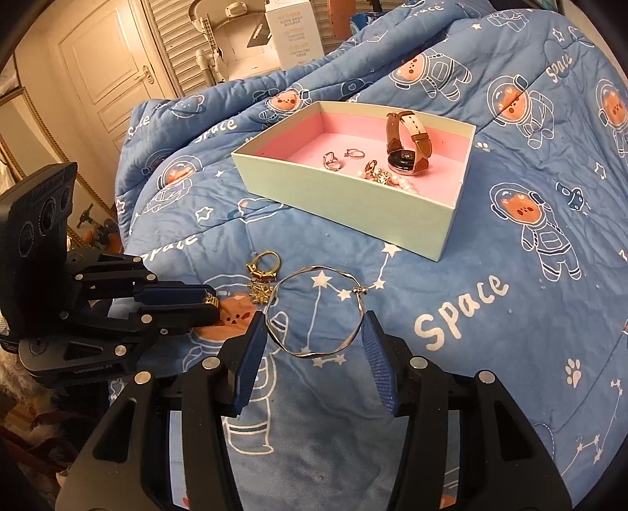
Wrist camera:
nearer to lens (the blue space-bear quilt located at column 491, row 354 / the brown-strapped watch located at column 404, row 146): the blue space-bear quilt
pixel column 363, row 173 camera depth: 9 in
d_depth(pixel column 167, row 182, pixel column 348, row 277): 5 in
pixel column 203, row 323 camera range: 6 in
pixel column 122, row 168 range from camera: 12 in
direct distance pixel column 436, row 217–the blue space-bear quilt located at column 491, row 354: 3 in
